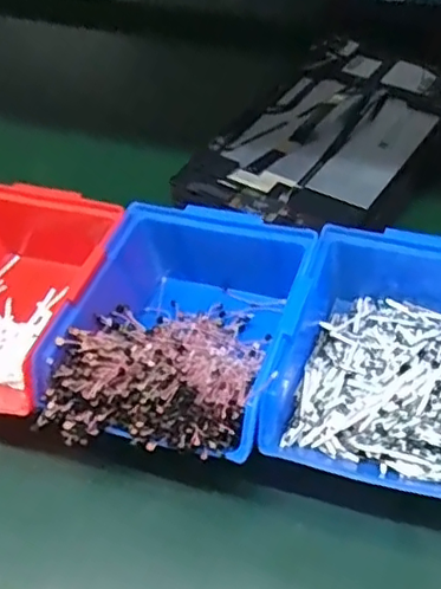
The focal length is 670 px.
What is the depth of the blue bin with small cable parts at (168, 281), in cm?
38.1
